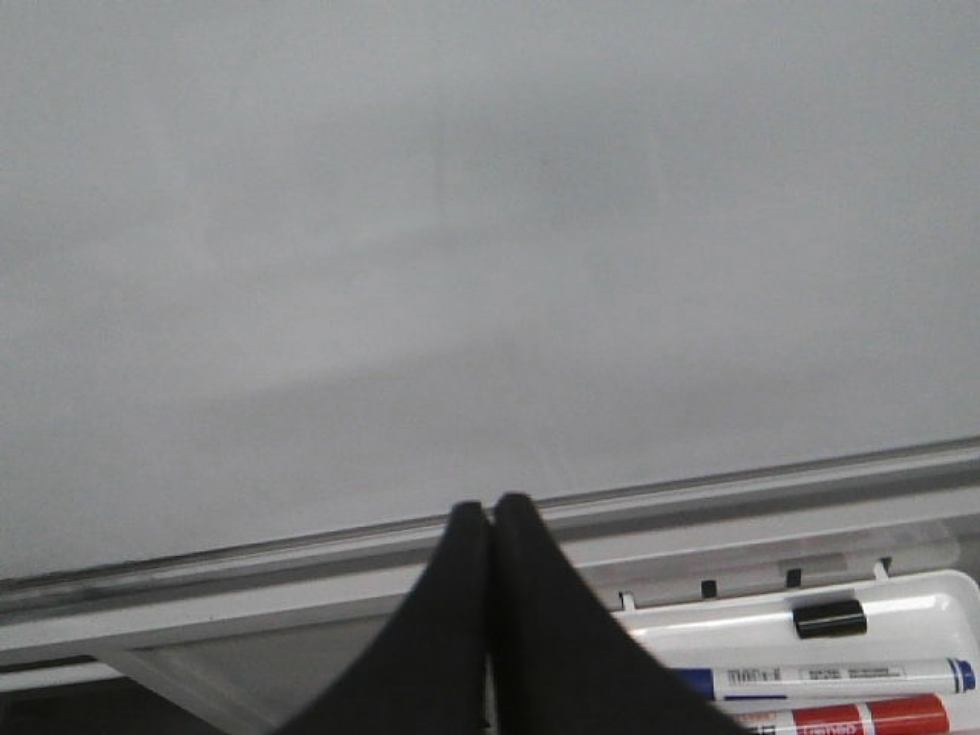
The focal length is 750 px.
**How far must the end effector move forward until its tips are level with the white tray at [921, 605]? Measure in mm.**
About 188 mm

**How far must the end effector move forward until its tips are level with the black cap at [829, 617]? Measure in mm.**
About 193 mm

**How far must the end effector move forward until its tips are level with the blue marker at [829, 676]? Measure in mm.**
About 171 mm

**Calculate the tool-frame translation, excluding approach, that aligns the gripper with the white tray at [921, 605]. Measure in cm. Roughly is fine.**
Right by 20 cm, down by 16 cm

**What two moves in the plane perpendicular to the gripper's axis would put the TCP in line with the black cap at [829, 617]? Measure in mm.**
Right by 161 mm, down by 175 mm

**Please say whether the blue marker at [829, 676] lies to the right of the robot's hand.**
Yes

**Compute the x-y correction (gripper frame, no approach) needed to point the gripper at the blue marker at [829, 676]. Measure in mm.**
Right by 154 mm, down by 190 mm

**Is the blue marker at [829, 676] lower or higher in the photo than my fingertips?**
Lower

